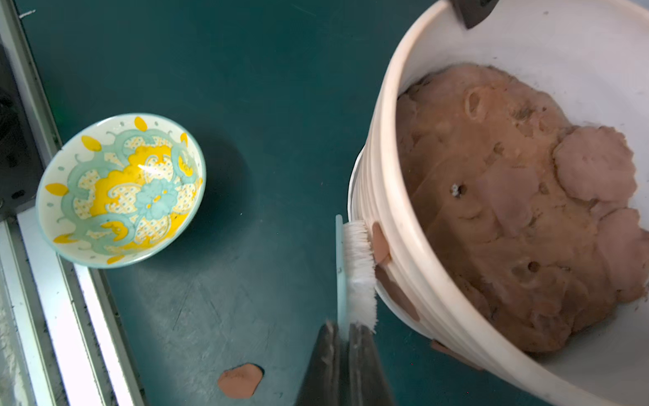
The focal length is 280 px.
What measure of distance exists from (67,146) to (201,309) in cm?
17.7

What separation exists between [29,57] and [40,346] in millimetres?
309

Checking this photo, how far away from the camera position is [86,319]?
0.868 ft

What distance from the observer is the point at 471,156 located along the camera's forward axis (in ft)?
0.588

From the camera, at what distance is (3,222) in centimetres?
28.0

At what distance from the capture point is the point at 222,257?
280 mm

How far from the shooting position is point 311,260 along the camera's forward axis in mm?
280

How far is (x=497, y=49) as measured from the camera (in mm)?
187

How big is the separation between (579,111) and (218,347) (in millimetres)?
344

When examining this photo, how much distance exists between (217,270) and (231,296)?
27mm

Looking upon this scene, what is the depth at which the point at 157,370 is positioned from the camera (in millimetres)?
254

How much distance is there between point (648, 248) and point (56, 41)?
602 mm

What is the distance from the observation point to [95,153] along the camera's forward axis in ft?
0.862

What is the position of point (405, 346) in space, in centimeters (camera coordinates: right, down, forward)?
(7.5, 12.2, 26.4)

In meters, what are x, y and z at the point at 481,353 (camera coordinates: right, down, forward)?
(0.060, 0.053, 0.107)

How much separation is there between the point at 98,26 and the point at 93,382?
37.4 centimetres

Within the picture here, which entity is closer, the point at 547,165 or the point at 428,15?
the point at 428,15

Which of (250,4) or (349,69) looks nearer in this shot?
(349,69)

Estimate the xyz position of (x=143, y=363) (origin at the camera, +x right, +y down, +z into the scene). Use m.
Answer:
(-0.156, 0.128, 0.255)

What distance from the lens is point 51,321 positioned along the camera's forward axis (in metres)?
0.262

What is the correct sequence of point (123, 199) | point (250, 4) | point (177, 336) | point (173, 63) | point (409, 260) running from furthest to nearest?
point (250, 4), point (173, 63), point (123, 199), point (177, 336), point (409, 260)

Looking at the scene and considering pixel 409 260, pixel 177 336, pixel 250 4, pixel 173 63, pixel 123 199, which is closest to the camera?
pixel 409 260

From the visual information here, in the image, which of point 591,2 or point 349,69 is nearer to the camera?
point 591,2
